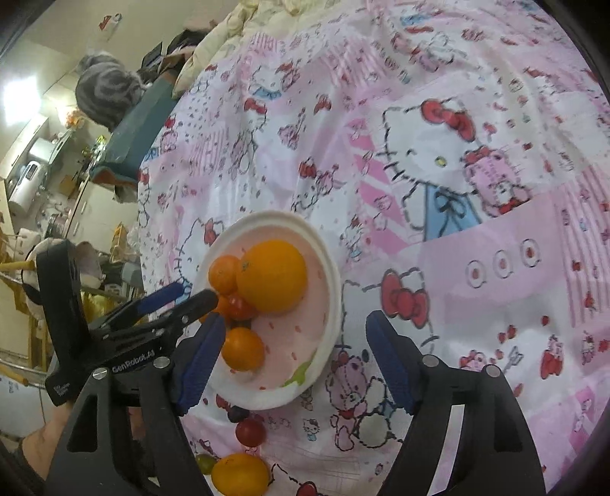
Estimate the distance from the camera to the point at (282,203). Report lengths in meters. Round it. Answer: 0.25
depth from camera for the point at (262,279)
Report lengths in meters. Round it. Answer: 0.18
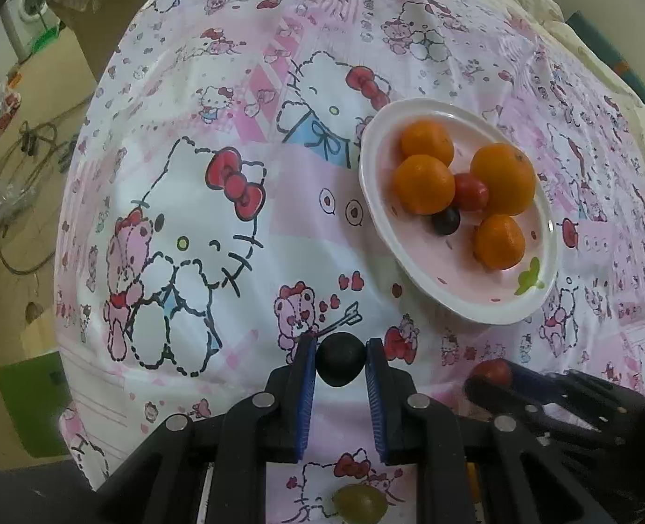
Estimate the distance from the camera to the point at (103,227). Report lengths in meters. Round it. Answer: 0.14
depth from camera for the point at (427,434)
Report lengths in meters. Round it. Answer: 0.06
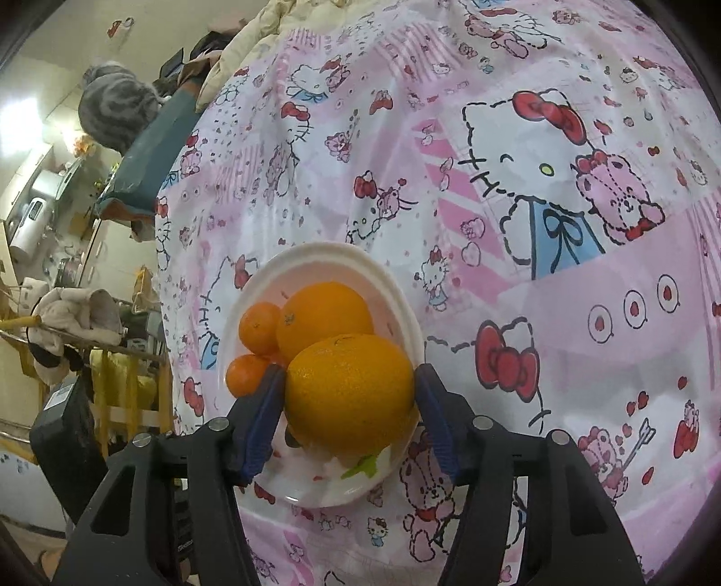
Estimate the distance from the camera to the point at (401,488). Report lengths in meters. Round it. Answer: 0.14
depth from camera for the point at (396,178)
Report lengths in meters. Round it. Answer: 0.20
